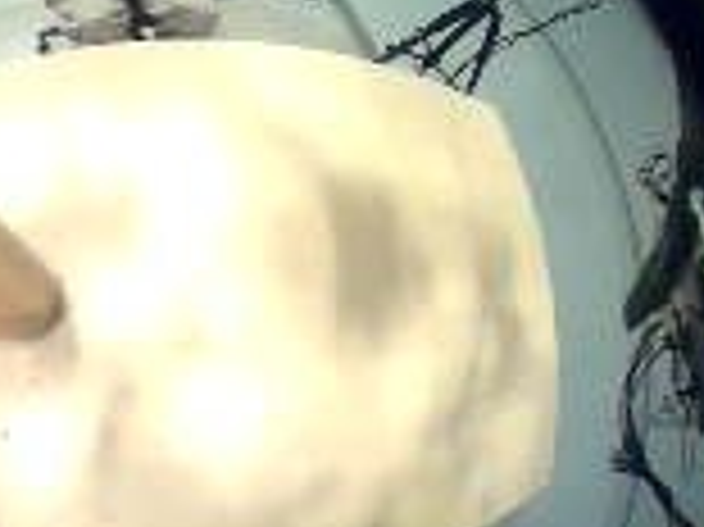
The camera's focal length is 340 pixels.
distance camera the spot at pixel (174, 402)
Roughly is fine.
29 cm
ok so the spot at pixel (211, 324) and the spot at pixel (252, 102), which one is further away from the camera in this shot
the spot at pixel (252, 102)
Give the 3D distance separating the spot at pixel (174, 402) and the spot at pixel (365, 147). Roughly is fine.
42 cm
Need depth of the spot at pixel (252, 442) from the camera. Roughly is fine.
32 cm
